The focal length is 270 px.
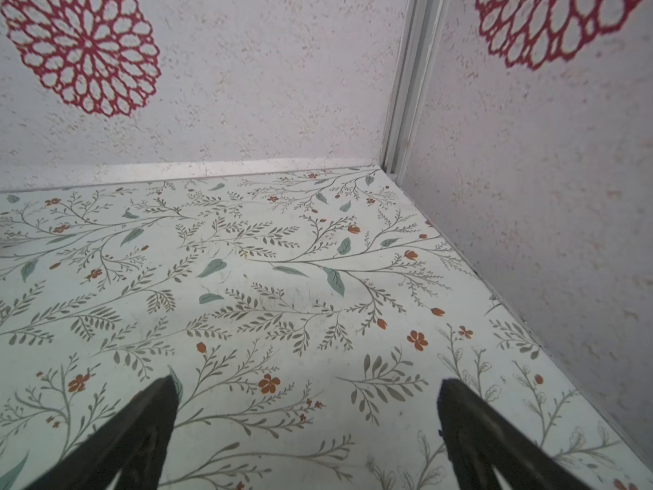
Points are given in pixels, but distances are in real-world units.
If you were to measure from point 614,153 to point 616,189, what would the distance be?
0.03 metres

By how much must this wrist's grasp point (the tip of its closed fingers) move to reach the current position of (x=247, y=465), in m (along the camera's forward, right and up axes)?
(0.072, -0.042, -0.078)

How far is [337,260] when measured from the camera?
0.31m

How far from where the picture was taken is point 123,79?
0.37 metres

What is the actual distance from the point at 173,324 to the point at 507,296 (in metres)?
0.36

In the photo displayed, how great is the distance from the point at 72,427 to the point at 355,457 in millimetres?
185

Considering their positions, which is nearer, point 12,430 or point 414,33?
point 12,430

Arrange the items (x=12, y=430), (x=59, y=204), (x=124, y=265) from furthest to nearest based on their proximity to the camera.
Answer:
(x=59, y=204) → (x=124, y=265) → (x=12, y=430)

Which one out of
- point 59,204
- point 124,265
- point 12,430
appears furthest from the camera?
point 59,204

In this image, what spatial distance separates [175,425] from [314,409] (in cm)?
9.3

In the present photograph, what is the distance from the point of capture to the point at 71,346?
0.21 m

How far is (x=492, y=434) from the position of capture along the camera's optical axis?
0.239ft

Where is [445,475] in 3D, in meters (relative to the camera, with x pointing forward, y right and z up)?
(0.175, 0.072, -0.131)

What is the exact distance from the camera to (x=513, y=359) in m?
0.24

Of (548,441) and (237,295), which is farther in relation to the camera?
(237,295)

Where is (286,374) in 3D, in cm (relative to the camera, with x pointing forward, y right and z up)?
(21.0, -3.1, -9.3)

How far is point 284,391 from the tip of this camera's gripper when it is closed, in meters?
0.12

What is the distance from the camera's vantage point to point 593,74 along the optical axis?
9.31 inches

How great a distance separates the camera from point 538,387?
0.724 ft

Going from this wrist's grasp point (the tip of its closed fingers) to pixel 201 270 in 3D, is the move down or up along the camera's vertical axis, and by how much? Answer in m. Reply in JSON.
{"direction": "up", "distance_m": 0.023}

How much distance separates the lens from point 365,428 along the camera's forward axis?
18.9 centimetres

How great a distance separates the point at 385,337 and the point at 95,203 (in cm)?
40.7

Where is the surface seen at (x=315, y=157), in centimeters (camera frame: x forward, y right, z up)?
(51.4, -2.3, 15.4)

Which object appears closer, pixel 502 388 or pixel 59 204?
pixel 502 388

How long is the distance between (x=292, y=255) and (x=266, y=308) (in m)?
0.07

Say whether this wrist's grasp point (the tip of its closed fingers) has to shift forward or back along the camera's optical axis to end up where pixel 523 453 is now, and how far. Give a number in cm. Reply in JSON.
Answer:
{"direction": "back", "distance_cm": 2.9}

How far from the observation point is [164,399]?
8.5 centimetres
